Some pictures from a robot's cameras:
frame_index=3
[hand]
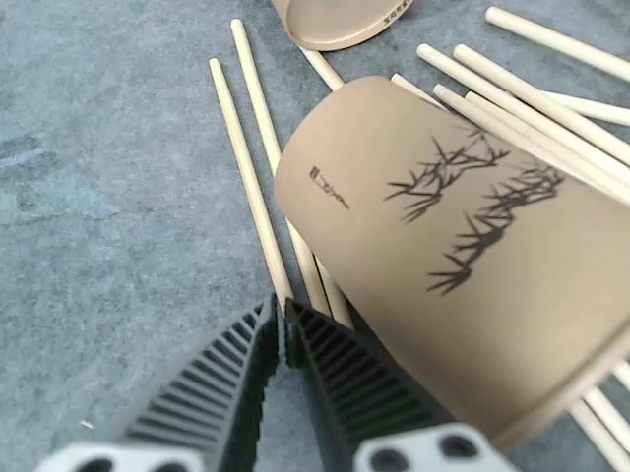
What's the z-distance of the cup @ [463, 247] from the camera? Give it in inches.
Approx. 3.7 inches

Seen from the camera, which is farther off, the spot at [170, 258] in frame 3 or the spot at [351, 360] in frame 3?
The spot at [170, 258] in frame 3

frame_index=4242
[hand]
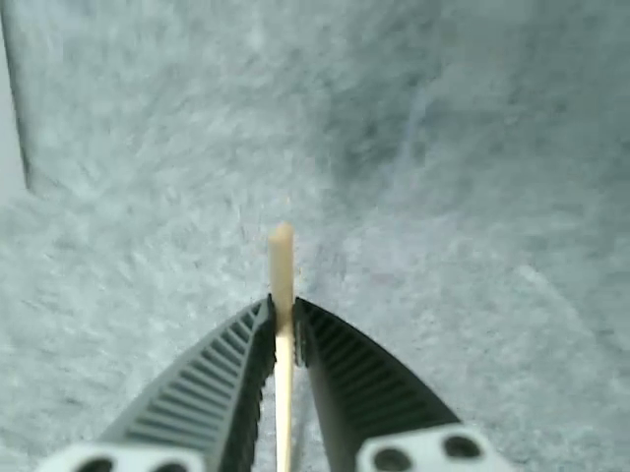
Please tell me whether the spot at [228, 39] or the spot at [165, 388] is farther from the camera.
The spot at [228, 39]

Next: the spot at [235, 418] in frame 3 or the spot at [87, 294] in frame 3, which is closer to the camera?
The spot at [235, 418] in frame 3

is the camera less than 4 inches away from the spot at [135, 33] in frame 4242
No

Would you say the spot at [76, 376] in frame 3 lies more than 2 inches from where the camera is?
Yes

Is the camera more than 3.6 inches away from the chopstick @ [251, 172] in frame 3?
Yes

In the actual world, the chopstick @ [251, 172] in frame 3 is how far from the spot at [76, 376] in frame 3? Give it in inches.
Approx. 3.8 inches

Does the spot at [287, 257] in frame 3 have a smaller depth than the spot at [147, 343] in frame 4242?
Yes

